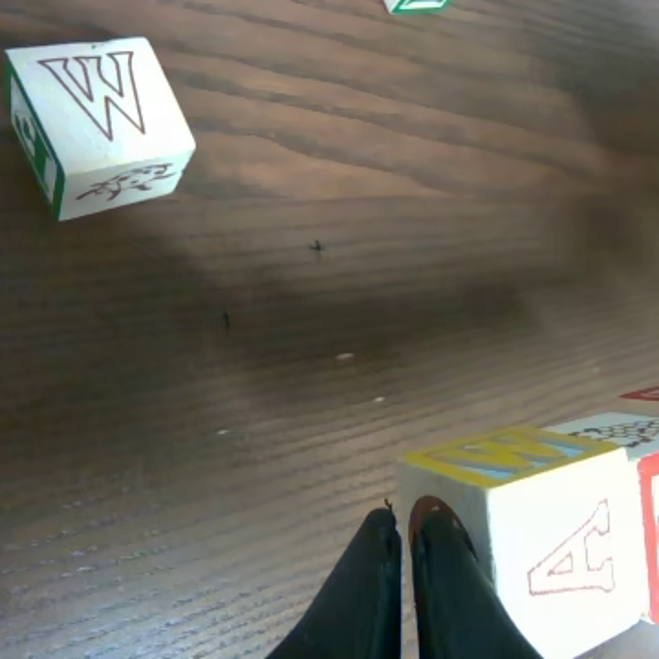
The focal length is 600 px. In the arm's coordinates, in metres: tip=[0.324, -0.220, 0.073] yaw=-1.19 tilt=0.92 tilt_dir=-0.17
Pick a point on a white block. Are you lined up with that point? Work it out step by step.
White block: pixel (99, 125)
Going straight down, the gripper lands at: (234, 526)
Offset right in the image ≈ -0.050 m
Offset up in the image ≈ 0.085 m
Image right, in the arm's axes = (cos(yaw), sin(yaw)) = (cos(-1.19), sin(-1.19)) = (0.372, -0.928)
Image up, in the arm's axes = (-sin(yaw), cos(yaw)) = (0.928, 0.372)
Move = offset right × image right + offset up × image up = -0.050 × (0.372, -0.928) + 0.085 × (0.928, 0.372) = (0.060, 0.078) m
Target = tip + move = (0.324, -0.220) + (0.060, 0.078) = (0.384, -0.142) m
Distance to move = √(0.060² + 0.078²) = 0.098 m
Lined up (within 0.02 m)? 0.098 ≥ 0.02, so no
